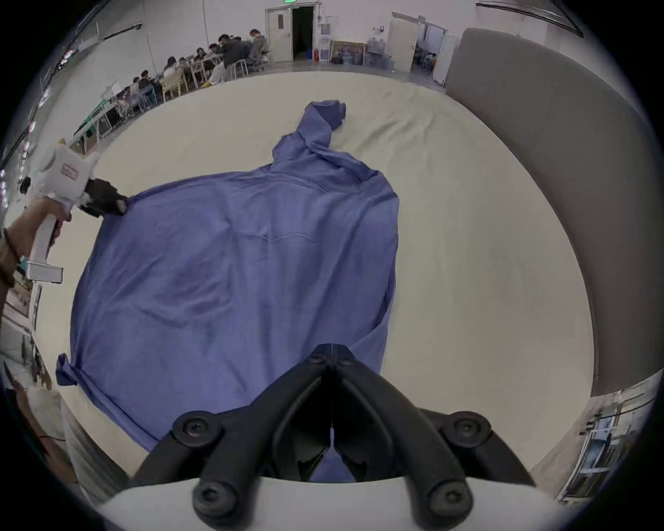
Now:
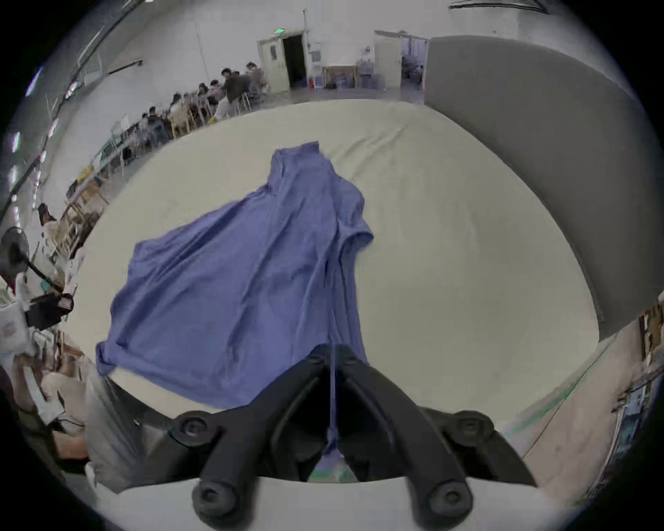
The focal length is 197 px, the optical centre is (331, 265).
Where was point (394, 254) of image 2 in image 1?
[440, 337]
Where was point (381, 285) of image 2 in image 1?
[419, 390]
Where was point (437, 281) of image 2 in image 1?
[483, 374]
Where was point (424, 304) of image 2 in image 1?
[463, 407]
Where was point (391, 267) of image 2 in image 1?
[434, 359]
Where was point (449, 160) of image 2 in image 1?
[490, 174]
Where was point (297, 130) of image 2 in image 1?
[298, 99]
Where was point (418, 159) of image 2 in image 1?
[459, 166]
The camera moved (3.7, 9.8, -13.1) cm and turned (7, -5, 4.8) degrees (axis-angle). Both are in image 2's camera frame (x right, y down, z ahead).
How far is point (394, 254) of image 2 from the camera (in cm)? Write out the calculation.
In image 1: (440, 337)
Lens distortion: too large to triangulate
Depth ≈ 28.1 cm
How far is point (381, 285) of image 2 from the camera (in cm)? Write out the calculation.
In image 1: (419, 390)
Lens distortion: too large to triangulate
Depth ≈ 25.6 cm
